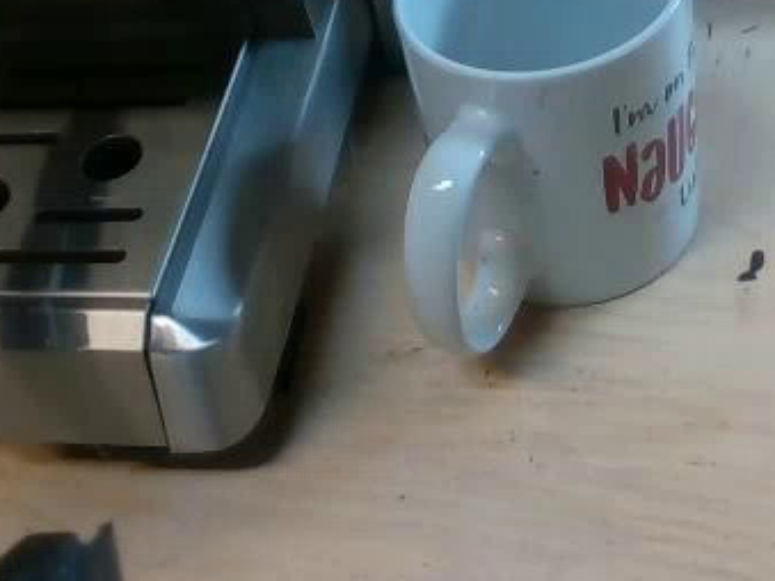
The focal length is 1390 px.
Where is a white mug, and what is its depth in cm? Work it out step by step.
Pixel: (561, 101)
Edges: (423, 127), (697, 113)
Apparent span = sqrt((697 - 423)**2 + (127 - 113)**2) = 274 px
Physical span ~ 7.8 cm
Distance = focal length * physical span / apparent span = 1390 * 7.8 / 274 = 39.6 cm
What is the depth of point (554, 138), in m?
0.371
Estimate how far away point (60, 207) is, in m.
0.410
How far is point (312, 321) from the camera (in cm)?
44.2
